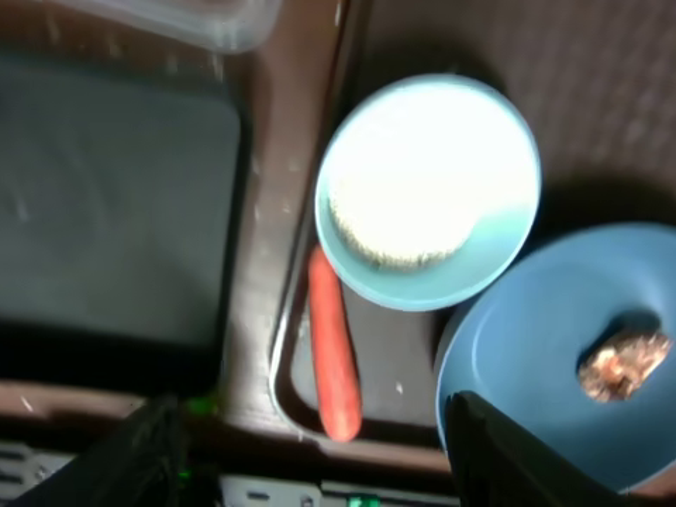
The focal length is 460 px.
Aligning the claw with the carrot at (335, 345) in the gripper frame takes 0.013 m right and 0.111 m down.
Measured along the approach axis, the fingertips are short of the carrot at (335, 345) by 0.168 m.
